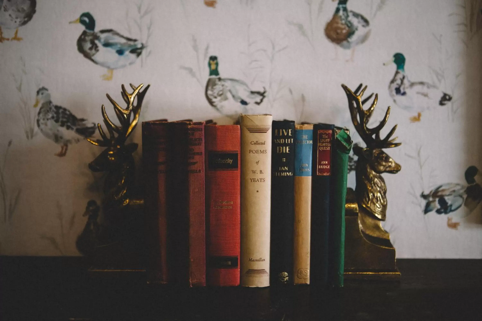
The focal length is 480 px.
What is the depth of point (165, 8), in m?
0.679
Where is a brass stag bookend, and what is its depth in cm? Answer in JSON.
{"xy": [368, 196], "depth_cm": 63.3}
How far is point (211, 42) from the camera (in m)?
0.684
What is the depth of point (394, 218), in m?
0.706
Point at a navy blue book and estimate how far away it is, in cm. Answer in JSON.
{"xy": [282, 202], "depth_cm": 57.4}
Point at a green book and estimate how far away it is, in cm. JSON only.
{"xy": [338, 207], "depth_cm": 57.8}
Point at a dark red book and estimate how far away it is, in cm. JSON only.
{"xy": [196, 204], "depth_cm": 56.7}
